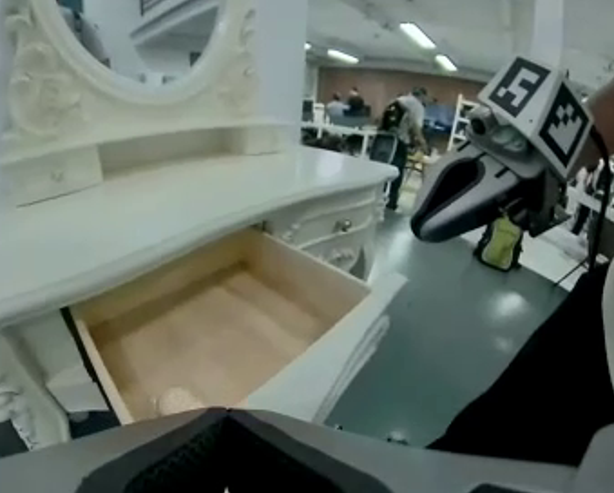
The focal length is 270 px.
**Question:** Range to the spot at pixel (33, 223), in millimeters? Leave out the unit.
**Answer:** 257

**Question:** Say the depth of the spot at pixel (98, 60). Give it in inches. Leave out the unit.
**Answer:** 16.2

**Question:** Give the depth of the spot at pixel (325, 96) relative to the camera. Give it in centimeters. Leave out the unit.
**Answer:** 521.0

